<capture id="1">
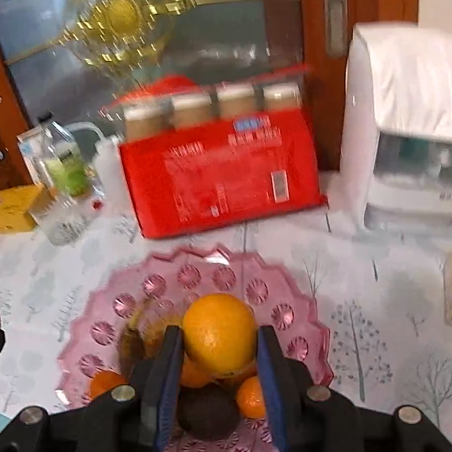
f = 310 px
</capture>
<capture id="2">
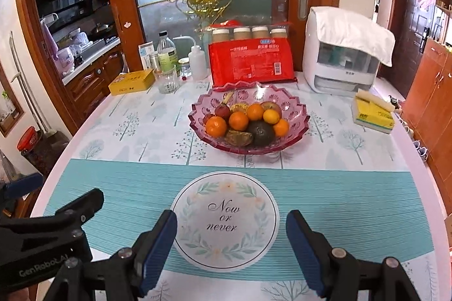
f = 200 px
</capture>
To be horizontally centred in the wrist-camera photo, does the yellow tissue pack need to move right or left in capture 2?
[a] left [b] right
[b] right
